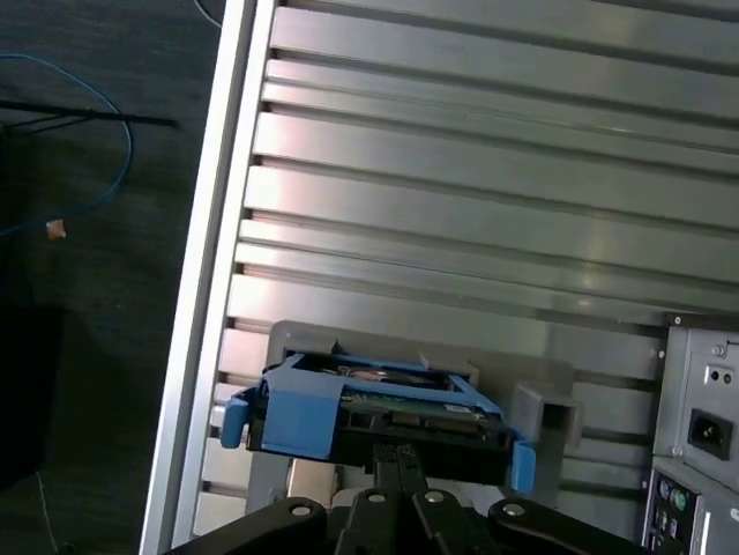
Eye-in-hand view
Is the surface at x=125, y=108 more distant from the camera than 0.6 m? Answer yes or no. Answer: Yes.
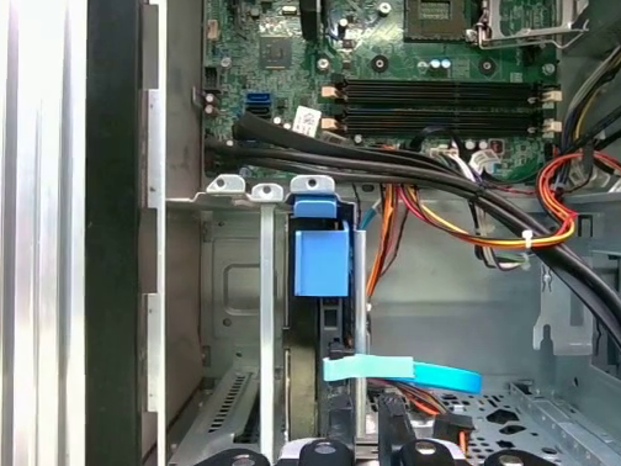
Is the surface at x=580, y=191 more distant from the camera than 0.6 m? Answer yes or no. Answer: No.
